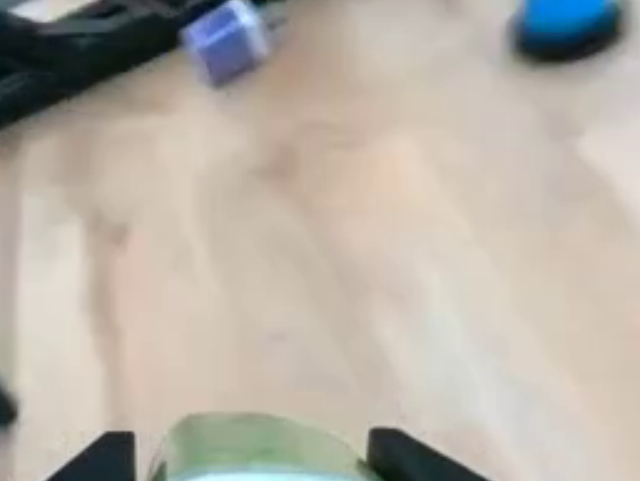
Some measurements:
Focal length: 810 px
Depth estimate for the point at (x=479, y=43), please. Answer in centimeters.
about 39.2 cm

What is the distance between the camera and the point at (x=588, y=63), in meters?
about 0.357 m

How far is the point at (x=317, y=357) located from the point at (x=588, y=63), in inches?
about 6.7 in

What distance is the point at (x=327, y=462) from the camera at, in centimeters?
about 8.5 cm

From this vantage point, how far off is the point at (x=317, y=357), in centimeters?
about 28.0 cm

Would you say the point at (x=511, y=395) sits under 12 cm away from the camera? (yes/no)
no

